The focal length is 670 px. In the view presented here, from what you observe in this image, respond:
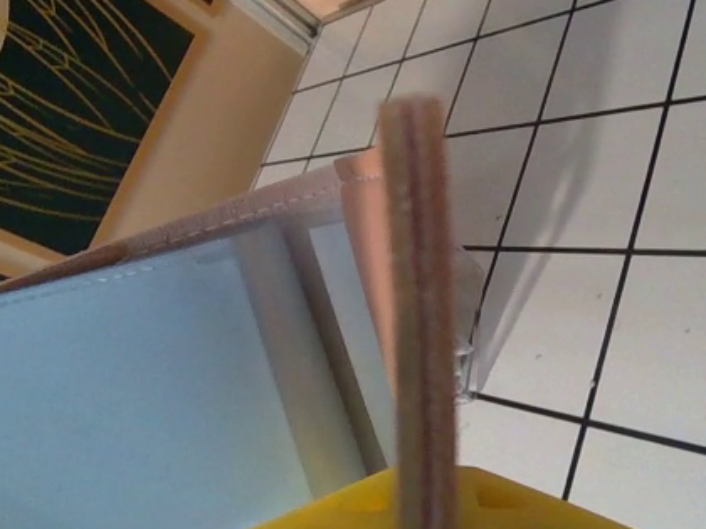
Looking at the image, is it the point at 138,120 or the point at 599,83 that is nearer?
the point at 599,83

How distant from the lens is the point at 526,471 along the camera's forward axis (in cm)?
36.0

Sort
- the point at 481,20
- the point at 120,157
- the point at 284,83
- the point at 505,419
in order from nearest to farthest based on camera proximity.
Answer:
the point at 505,419 → the point at 481,20 → the point at 120,157 → the point at 284,83

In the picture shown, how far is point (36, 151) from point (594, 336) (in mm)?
621

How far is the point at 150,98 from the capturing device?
0.802m

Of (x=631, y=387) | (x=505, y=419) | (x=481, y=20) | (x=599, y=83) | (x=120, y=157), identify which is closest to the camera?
(x=631, y=387)

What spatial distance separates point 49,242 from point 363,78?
1.247ft

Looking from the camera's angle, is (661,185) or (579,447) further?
(661,185)

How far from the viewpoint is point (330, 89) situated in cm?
74.1

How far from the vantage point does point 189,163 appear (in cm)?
82.5

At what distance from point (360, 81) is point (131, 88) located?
27.9cm

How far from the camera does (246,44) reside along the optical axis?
34.25 inches

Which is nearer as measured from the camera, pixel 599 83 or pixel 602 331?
pixel 602 331

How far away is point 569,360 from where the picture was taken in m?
0.368

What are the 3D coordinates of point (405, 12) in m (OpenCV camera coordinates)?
(0.056, -0.262, 0.686)

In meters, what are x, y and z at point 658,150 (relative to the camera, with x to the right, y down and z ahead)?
(0.182, -0.068, 0.379)

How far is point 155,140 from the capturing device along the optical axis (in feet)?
2.641

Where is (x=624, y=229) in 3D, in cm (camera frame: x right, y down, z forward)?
(15.9, -2.1, 37.5)

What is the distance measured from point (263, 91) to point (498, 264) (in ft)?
1.778

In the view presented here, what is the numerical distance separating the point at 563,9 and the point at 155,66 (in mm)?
502

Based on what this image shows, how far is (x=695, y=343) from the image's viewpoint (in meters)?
0.316

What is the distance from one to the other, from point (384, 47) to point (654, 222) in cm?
40.7

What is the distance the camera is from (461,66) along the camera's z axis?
56.9 centimetres
